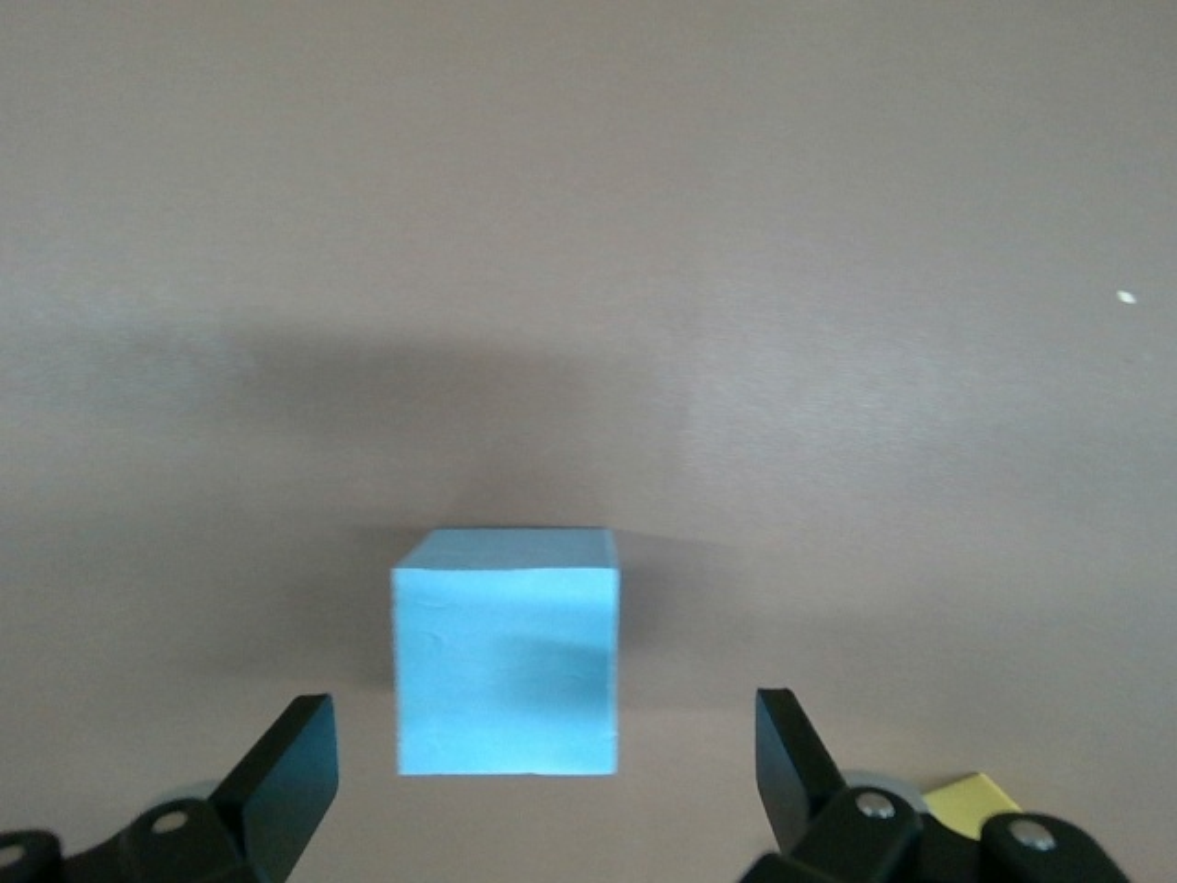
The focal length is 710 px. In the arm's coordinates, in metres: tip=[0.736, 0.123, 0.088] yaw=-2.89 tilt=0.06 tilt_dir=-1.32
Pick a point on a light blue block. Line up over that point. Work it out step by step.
Light blue block: pixel (504, 611)
Where the gripper would land: (552, 653)
Error right in the image ≈ -0.013 m
Error up in the image ≈ 0.013 m
Image right, in the arm's axes = (cos(yaw), sin(yaw)) = (cos(-2.89), sin(-2.89)) = (-0.969, -0.249)
Image up, in the arm's axes = (-sin(yaw), cos(yaw)) = (0.249, -0.969)
Move = error right × image right + error up × image up = -0.013 × (-0.969, -0.249) + 0.013 × (0.249, -0.969) = (0.016, -0.009) m
Goal = tip + move = (0.736, 0.123) + (0.016, -0.009) = (0.752, 0.114) m
Distance to move = √(0.016² + (-0.009)²) = 0.018 m
Lined up before moving (within 0.02 m)? 0.018 < 0.02, so yes
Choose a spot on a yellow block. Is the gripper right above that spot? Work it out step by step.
Yellow block: pixel (962, 804)
Where the gripper would land: (552, 653)
Error right in the image ≈ 0.142 m
Error up in the image ≈ -0.076 m
Image right, in the arm's axes = (cos(yaw), sin(yaw)) = (cos(-2.89), sin(-2.89)) = (-0.969, -0.249)
Image up, in the arm's axes = (-sin(yaw), cos(yaw)) = (0.249, -0.969)
Move = error right × image right + error up × image up = 0.142 × (-0.969, -0.249) + (-0.076) × (0.249, -0.969) = (-0.157, 0.038) m
Goal = tip + move = (0.736, 0.123) + (-0.157, 0.038) = (0.579, 0.161) m
Distance to move = √((-0.157)² + 0.038²) = 0.162 m
Lined up (within 0.02 m)? 0.162 ≥ 0.02, so no
